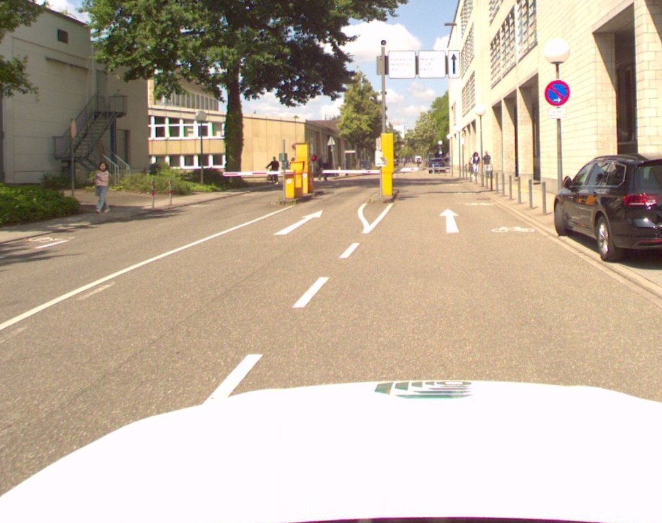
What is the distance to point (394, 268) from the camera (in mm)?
8249

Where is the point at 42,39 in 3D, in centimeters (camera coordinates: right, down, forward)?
(-1311, -1020, 2827)

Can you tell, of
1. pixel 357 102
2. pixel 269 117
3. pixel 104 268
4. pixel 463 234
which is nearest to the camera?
pixel 104 268

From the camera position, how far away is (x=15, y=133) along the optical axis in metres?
27.2

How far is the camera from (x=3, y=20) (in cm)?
1496

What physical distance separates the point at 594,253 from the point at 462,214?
22.5 feet

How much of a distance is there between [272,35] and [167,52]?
6.53 metres

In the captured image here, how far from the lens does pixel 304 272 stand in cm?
809

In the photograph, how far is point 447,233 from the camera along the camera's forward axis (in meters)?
11.6

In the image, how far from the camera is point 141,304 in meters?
6.90

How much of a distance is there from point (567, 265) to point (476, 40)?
42.1m

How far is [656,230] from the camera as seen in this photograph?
665cm

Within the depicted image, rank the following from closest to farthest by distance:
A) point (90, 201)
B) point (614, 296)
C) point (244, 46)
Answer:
point (614, 296) → point (90, 201) → point (244, 46)

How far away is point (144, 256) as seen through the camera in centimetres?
1019

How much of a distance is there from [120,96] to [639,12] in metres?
30.5

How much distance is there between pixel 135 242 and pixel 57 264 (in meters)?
2.44

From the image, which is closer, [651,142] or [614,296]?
[614,296]

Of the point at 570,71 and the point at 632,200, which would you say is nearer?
the point at 632,200

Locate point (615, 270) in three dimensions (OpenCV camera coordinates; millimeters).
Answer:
(3739, 143, 7458)

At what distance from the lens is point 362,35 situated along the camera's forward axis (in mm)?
30084

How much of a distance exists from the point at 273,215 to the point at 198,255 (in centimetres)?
709

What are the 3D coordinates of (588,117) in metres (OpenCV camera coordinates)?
(7.41, -3.97, 15.73)

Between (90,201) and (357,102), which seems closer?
(90,201)
